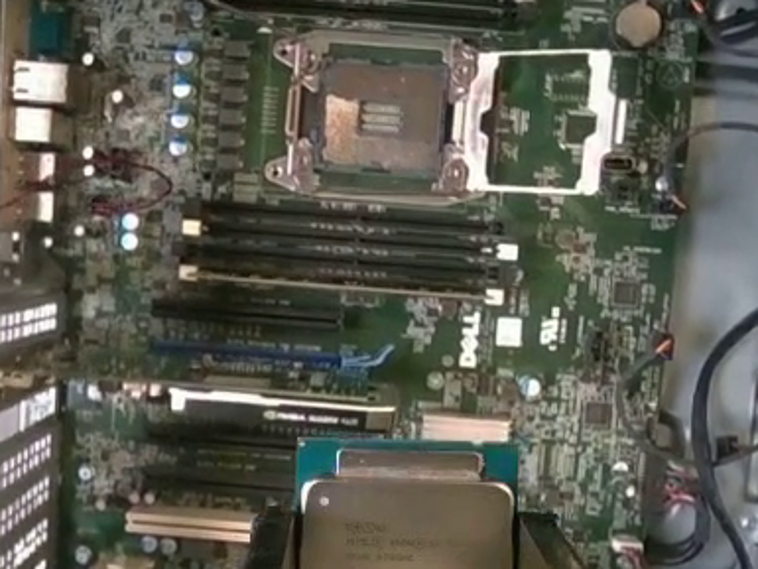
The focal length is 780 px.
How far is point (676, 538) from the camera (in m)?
0.380
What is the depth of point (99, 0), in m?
0.360
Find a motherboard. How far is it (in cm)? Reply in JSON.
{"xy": [365, 205], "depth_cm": 36.4}
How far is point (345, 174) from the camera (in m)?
0.364
